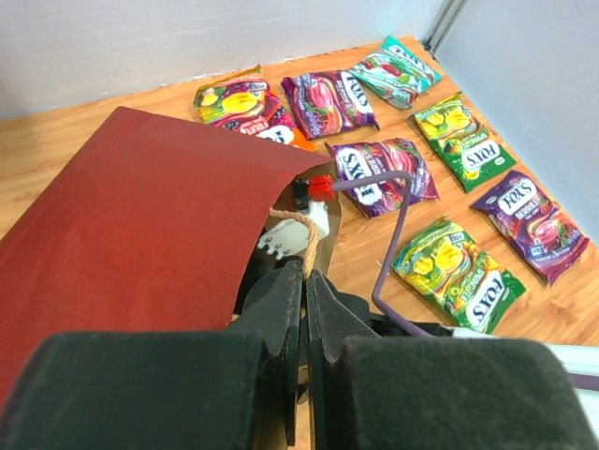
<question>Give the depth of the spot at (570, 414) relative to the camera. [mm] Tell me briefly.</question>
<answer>Looking through the camera, the spot at (570, 414) is about 30 millimetres away.</answer>
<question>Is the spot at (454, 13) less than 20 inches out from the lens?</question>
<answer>No</answer>
